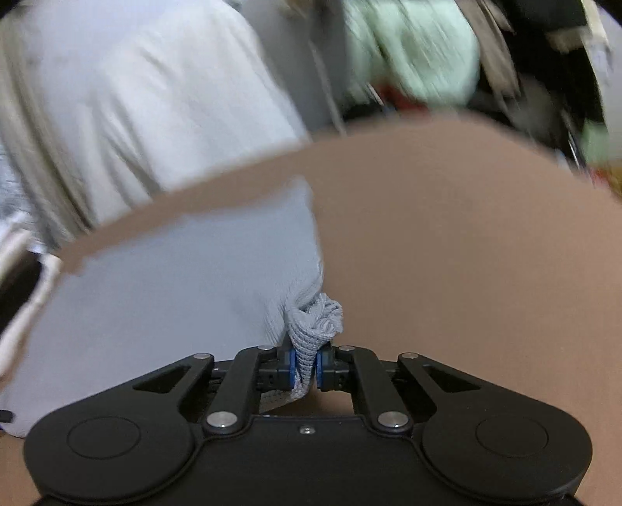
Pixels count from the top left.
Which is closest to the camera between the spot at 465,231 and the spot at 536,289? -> the spot at 536,289
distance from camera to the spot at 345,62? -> 741 millimetres
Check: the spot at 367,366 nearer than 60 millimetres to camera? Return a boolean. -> false
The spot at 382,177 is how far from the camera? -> 365 millimetres
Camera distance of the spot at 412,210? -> 286 millimetres
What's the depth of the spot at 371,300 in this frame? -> 213 millimetres
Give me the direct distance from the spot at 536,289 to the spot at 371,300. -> 132 millimetres
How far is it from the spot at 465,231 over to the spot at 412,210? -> 66 millimetres
